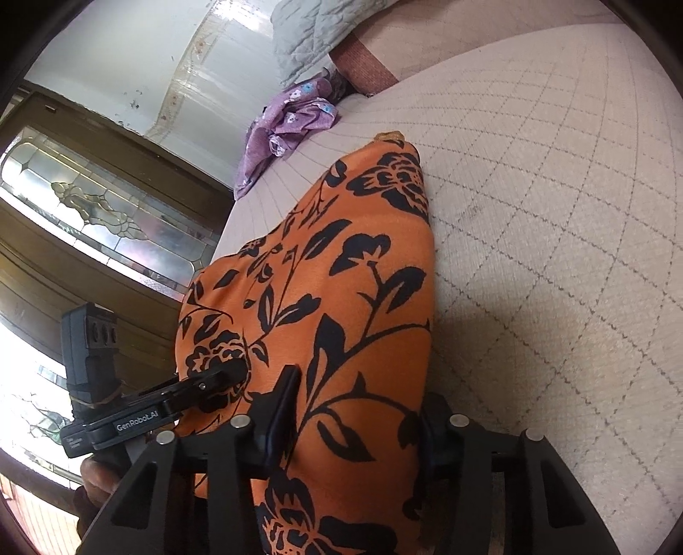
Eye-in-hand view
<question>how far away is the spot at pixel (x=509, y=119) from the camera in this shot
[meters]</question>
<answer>0.161 m.</answer>
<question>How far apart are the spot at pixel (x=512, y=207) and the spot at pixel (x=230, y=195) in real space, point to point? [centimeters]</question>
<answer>125.4 cm.</answer>
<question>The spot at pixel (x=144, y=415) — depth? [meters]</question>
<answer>0.110 m.</answer>
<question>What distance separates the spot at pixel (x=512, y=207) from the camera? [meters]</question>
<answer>0.139 m.</answer>
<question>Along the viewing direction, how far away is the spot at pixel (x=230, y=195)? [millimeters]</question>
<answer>1105 mm.</answer>
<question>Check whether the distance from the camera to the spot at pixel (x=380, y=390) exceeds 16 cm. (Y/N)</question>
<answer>N.</answer>
